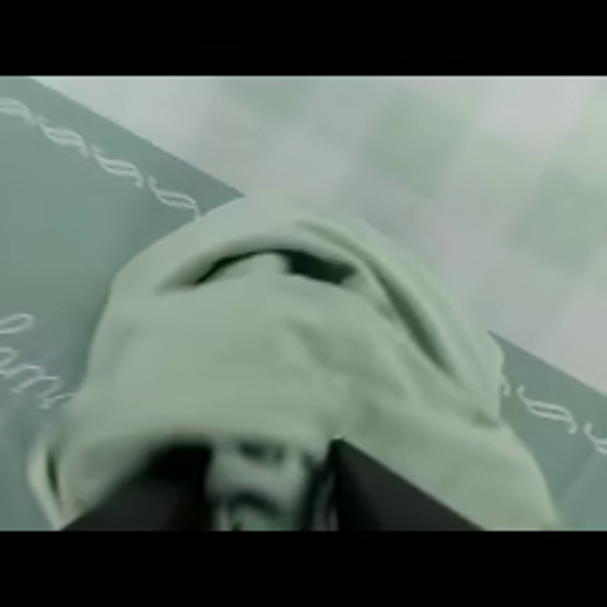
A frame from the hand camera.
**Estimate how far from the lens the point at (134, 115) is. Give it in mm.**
334 mm

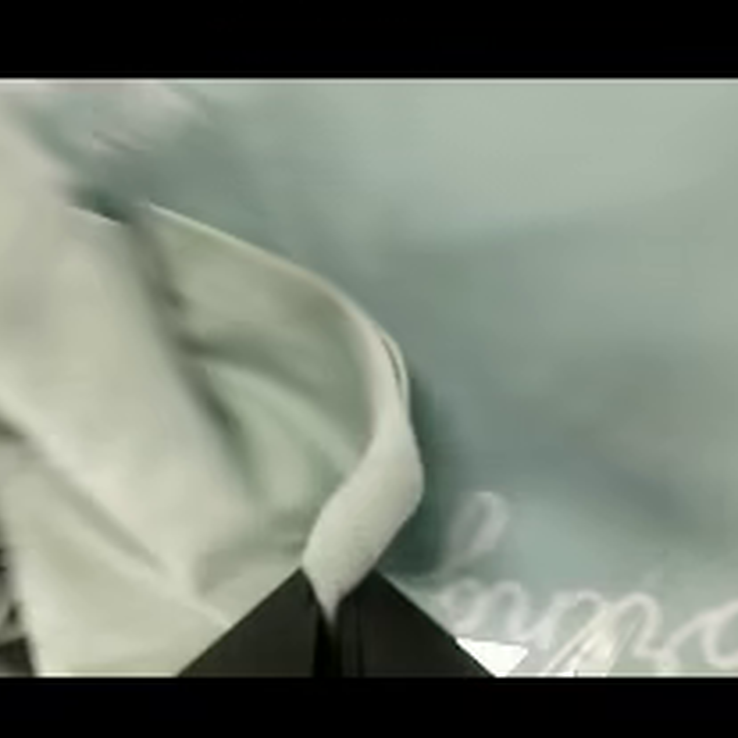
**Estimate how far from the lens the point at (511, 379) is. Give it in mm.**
165 mm

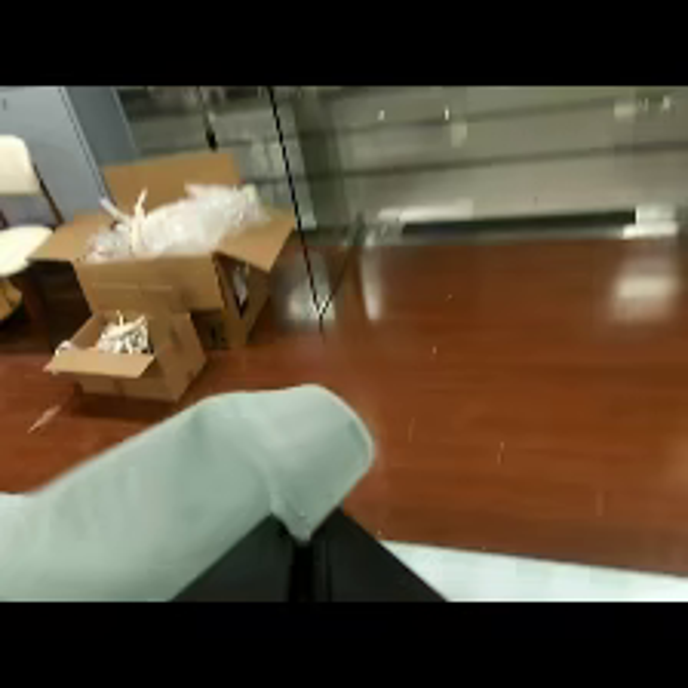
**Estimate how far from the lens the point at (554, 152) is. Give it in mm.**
2346 mm

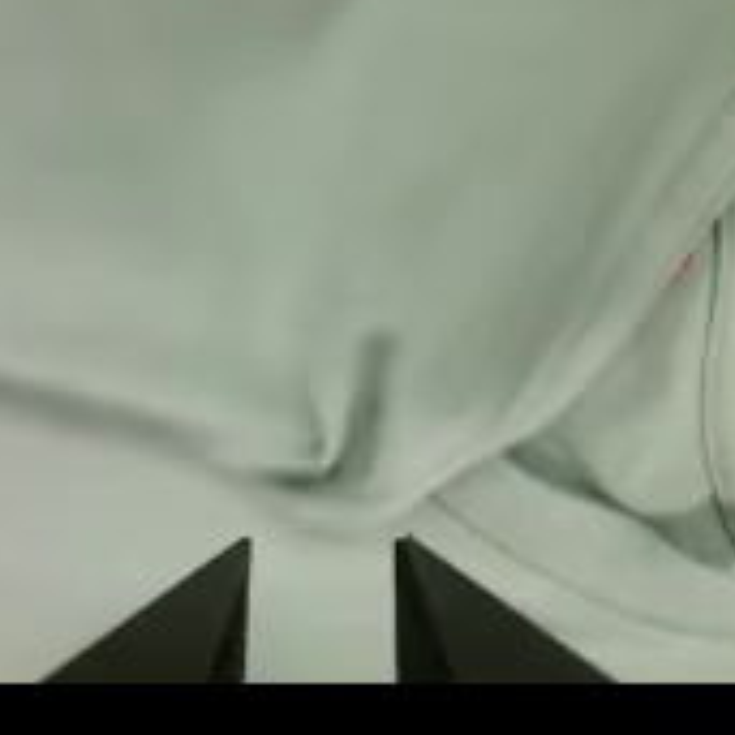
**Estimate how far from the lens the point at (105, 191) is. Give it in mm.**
224 mm

